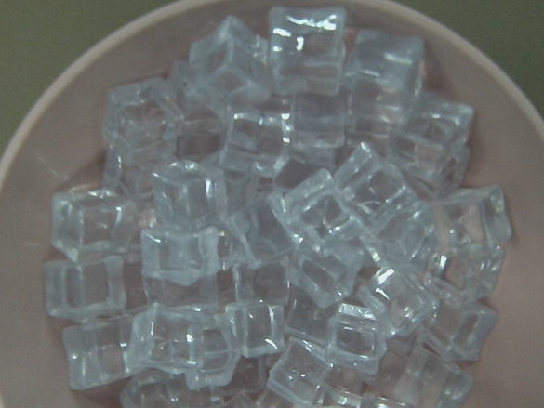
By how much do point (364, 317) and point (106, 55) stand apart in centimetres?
14.0

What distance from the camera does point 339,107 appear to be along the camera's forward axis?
15.7 cm

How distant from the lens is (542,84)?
229mm

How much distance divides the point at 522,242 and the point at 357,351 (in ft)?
0.263

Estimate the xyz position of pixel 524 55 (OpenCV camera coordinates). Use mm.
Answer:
(135, -80, 228)

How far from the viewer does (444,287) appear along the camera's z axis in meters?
0.181

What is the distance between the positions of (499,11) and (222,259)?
0.195 m

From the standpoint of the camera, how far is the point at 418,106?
156 mm

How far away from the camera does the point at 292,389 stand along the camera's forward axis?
0.188 metres

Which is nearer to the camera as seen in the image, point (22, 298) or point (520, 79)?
point (22, 298)

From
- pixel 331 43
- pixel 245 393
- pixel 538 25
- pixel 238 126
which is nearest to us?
pixel 331 43

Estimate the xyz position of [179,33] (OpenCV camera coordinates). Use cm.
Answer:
(-3.0, -5.5, 14.1)

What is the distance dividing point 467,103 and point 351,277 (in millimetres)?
80

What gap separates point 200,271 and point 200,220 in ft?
0.070

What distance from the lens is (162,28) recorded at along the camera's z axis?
137 mm

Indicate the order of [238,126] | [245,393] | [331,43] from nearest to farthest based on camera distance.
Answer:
[331,43] < [238,126] < [245,393]

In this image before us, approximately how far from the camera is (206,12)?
0.136 m

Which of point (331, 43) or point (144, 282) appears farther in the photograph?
point (144, 282)

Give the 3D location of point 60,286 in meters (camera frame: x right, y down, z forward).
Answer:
(-0.080, 0.031, 0.165)

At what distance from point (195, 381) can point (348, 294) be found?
0.073 m

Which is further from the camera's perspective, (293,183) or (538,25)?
(538,25)

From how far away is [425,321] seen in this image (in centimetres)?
18.2

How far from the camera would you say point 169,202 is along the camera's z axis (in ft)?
0.566
